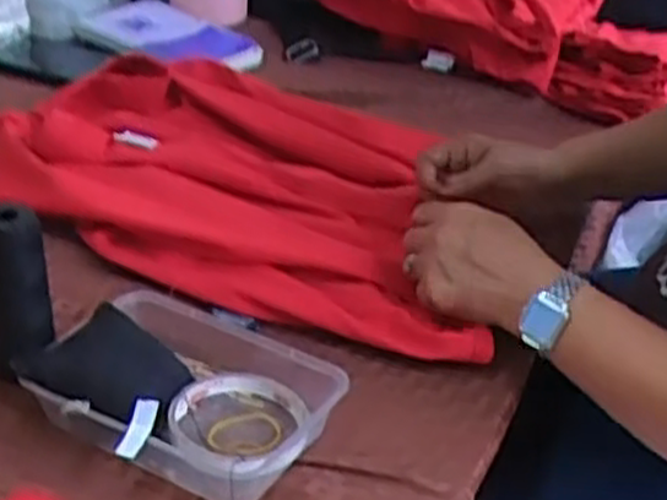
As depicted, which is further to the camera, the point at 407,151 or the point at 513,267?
the point at 407,151

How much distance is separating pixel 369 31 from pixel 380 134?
0.997 ft

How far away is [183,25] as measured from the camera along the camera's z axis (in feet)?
3.606

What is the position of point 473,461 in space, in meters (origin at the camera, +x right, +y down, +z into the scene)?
(0.087, 0.132, 0.576)

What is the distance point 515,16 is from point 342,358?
0.554m

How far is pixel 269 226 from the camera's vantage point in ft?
2.426

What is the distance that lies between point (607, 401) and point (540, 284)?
0.284ft

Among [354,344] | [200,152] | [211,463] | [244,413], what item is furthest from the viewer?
[200,152]

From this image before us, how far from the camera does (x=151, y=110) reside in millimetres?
858

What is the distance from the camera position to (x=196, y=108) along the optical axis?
0.870m

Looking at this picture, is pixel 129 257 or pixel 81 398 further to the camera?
pixel 129 257

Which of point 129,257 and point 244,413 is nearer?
point 244,413

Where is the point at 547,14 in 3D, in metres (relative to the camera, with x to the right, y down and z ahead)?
(0.248, -0.273, 1.071)

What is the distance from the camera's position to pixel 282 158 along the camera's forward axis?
2.827 ft

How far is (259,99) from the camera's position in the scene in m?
0.894

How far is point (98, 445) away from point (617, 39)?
78.0cm

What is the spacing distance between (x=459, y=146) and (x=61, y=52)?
516mm

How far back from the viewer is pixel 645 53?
1.055 meters

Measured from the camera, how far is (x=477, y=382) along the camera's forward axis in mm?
644

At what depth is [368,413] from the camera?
0.611 meters

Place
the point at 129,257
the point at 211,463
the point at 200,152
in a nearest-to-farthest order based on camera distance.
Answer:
the point at 211,463 → the point at 129,257 → the point at 200,152

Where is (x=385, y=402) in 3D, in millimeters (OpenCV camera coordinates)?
(35, 103, 627)

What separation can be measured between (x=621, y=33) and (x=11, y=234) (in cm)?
76.9
